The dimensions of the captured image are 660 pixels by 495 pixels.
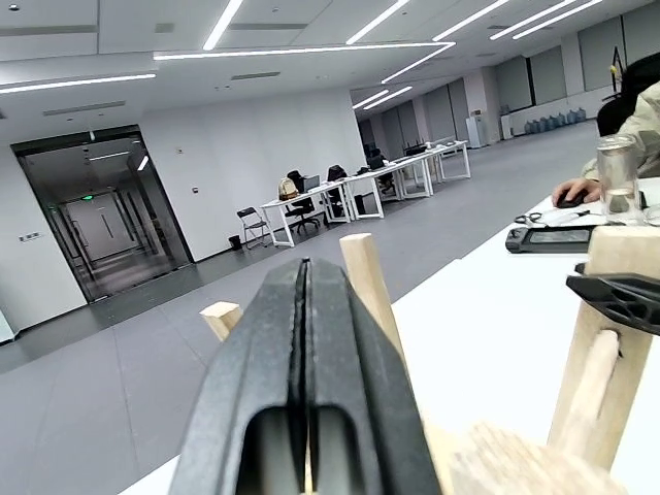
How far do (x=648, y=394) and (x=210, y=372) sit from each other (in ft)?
1.64

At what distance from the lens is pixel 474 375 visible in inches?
17.07

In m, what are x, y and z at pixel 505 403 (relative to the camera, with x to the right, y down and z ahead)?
(0.219, 0.176, 0.378)

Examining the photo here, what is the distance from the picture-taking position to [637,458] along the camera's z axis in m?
0.29

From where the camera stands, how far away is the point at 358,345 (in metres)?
0.06

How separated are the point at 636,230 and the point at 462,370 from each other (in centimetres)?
32.1

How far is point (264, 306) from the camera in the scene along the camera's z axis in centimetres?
6.9

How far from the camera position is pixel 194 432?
0.05 metres

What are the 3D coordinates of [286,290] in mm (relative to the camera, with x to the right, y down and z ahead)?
(-9, 8, 73)

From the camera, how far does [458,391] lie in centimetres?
41.6

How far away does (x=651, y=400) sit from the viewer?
1.114 feet

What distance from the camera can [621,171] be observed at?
663 millimetres

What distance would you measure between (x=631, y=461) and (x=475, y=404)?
143 millimetres

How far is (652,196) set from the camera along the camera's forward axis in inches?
32.06

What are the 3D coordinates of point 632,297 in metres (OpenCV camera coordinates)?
(0.168, 0.022, 0.169)
